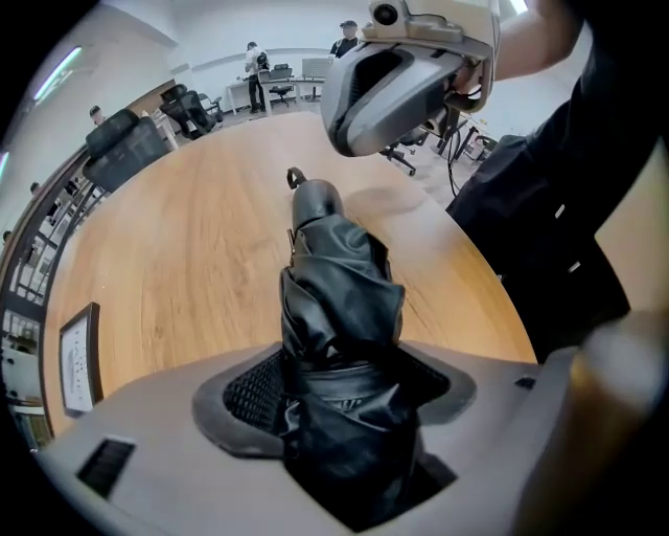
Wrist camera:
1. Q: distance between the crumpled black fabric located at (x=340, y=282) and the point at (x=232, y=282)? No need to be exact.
Around 9 cm
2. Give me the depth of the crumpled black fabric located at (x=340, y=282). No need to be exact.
Around 8 cm
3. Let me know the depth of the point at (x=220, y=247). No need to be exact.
Around 13 cm
